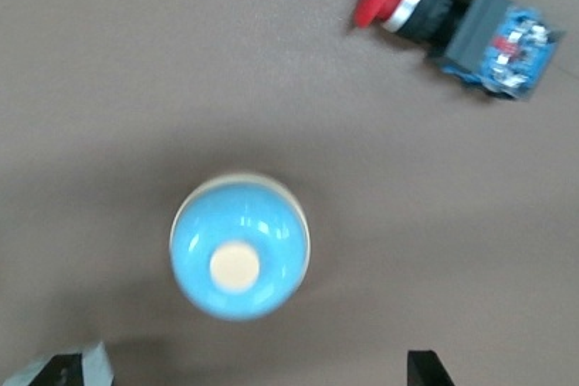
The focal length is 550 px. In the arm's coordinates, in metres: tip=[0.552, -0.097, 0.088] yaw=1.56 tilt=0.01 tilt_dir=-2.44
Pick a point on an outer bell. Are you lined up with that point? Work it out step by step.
Outer bell: pixel (239, 246)
Going straight down, the gripper lands at: (254, 295)
Error right in the image: about -0.005 m
Error up in the image: about 0.021 m
Image right, in the arm's axes = (cos(yaw), sin(yaw)) = (cos(1.56), sin(1.56)) = (0.011, 1.000)
Image up, in the arm's axes = (-sin(yaw), cos(yaw)) = (-1.000, 0.011)
Move = error right * image right + error up * image up = -0.005 * (0.011, 1.000) + 0.021 * (-1.000, 0.011) = (-0.021, -0.005) m
New position = tip + move = (0.552, -0.097) + (-0.021, -0.005) = (0.531, -0.102) m
Length of the move = sqrt((-0.021)^2 + (-0.005)^2) = 0.022 m
Lined up (within 0.02 m)? 0.022 >= 0.02, so no
